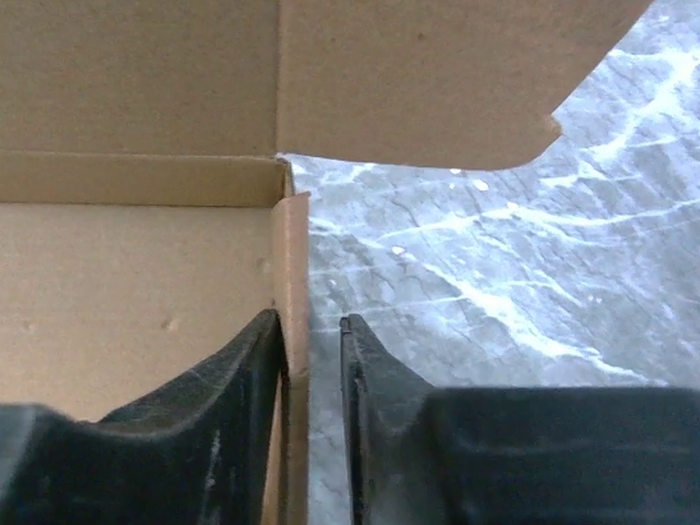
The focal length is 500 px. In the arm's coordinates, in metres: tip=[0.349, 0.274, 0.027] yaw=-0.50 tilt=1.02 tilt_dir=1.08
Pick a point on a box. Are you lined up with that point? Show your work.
Box: pixel (110, 219)
Going straight down, the gripper lands at: (322, 318)
Error right in the picture ≈ -0.076 m
Error up in the picture ≈ 0.035 m
Picture right, in the arm's axes = (cos(yaw), sin(yaw)) = (cos(-0.50), sin(-0.50)) = (0.878, -0.479)
Picture up, in the arm's axes = (-sin(yaw), cos(yaw)) = (0.479, 0.878)
Move = error right · picture right + error up · picture up = -0.076 · (0.878, -0.479) + 0.035 · (0.479, 0.878) = (-0.050, 0.067) m
Target = tip + move = (0.349, 0.274) + (-0.050, 0.067) = (0.299, 0.341) m
Length of the move = √((-0.050)² + 0.067²) = 0.084 m
Lined up (within 0.02 m)? 0.084 ≥ 0.02, so no
